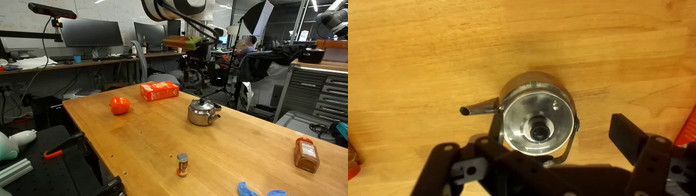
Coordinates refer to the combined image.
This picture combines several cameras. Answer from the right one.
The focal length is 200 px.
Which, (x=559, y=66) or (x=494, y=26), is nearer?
(x=494, y=26)

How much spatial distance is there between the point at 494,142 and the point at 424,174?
0.126 ft

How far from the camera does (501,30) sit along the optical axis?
0.941 ft

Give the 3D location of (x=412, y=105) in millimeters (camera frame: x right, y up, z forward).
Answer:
(-180, -11, 327)

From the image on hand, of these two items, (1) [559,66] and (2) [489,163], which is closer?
(2) [489,163]

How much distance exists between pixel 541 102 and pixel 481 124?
5.89 inches

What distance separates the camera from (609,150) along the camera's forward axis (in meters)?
0.375

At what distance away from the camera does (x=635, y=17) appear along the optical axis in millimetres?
286

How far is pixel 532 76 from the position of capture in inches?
10.77

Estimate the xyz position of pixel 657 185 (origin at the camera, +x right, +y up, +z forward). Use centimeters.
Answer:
(5.0, -3.2, 7.3)

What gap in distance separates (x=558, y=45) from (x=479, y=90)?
0.141 metres

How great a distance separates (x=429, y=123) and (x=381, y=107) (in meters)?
0.078

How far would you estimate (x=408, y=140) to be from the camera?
1.159 ft

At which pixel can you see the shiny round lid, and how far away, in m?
(535,104), 0.236 m

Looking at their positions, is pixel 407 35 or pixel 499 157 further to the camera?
pixel 407 35

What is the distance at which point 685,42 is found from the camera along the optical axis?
0.301m

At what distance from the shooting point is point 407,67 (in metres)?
0.303

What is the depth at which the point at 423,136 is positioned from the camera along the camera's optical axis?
350mm
